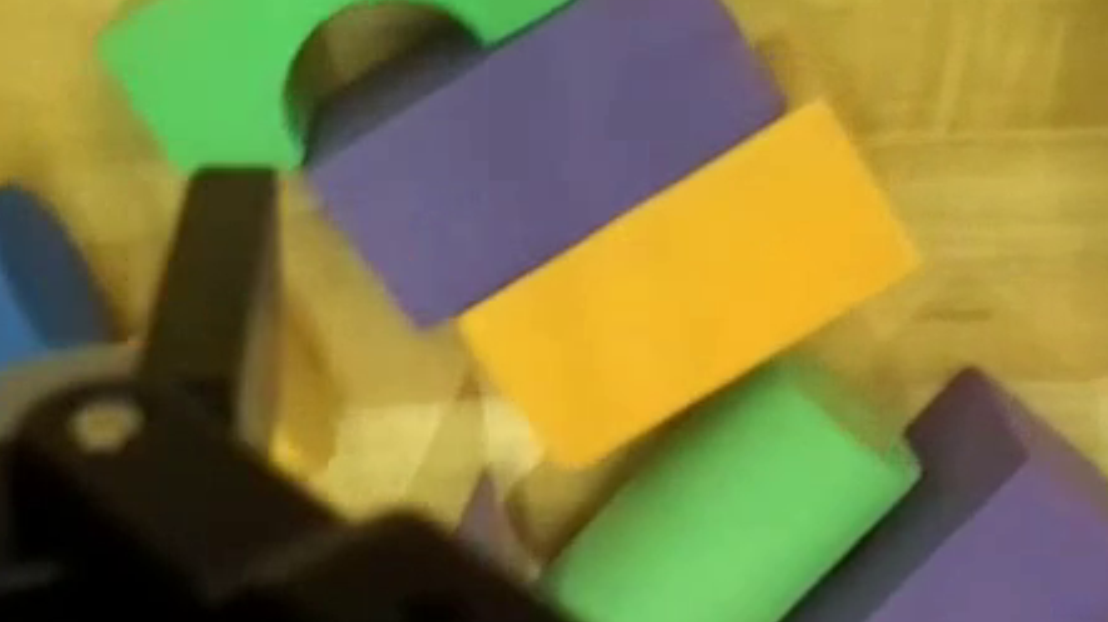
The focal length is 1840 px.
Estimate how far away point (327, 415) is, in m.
0.362
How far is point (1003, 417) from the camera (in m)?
0.347
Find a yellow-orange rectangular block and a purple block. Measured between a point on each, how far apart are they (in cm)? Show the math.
Yellow-orange rectangular block: at (765, 244), depth: about 31.6 cm
Purple block: at (487, 149), depth: about 31.1 cm
Offset in the image plane: about 5.1 cm
Depth offset = 31.6 - 31.1 = 0.5 cm
Straight-line distance = sqrt(offset in the image plane^2 + depth offset^2) = sqrt(5.1^2 + 0.5^2) = 5.1 cm
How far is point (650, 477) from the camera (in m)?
0.334
